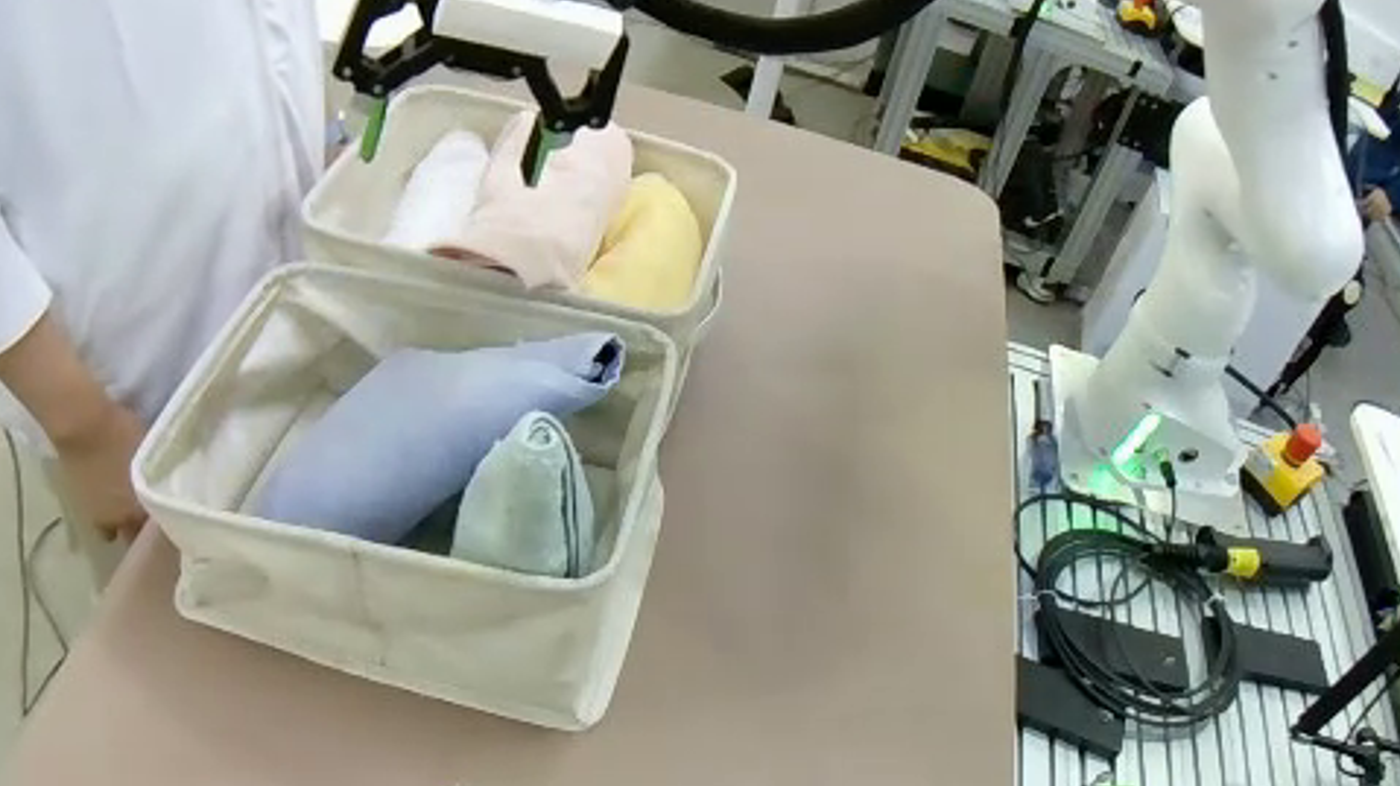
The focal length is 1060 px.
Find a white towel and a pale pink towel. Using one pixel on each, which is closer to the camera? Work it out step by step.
White towel: at (530, 518), depth ≈ 51.2 cm
Pale pink towel: at (536, 232), depth ≈ 65.2 cm
Compare the depths: 51.2 < 65.2
Answer: white towel
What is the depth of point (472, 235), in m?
0.65
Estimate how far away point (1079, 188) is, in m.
2.70
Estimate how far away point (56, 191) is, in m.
0.59
